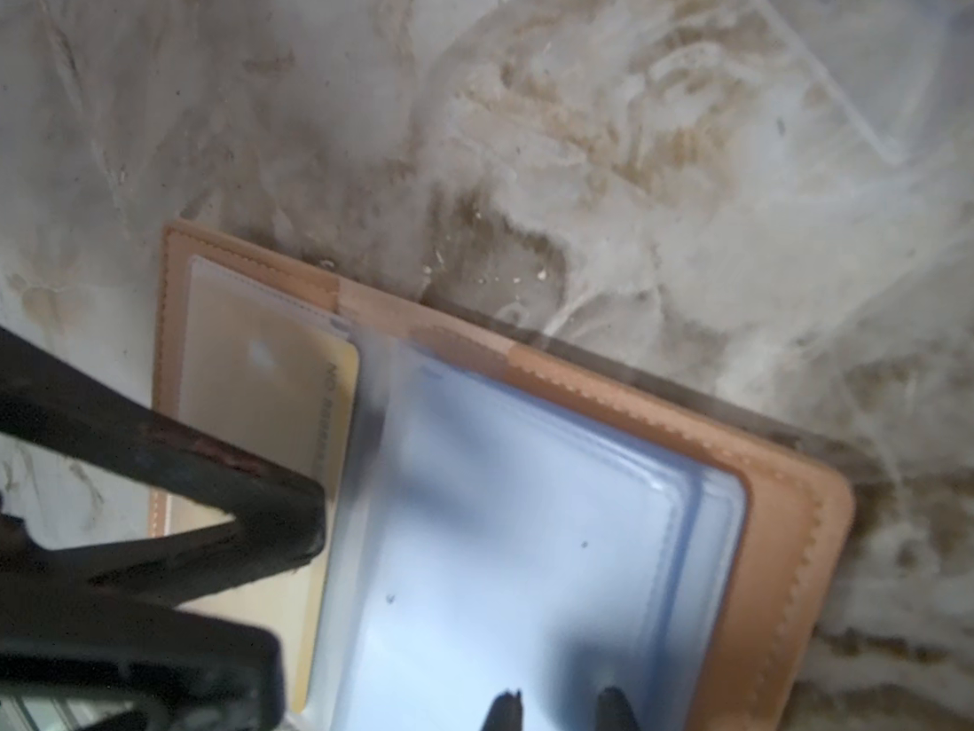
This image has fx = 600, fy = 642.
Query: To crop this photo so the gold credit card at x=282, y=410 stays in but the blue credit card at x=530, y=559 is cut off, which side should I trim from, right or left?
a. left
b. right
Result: b. right
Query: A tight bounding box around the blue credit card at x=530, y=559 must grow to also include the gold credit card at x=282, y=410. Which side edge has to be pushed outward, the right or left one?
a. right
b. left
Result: b. left
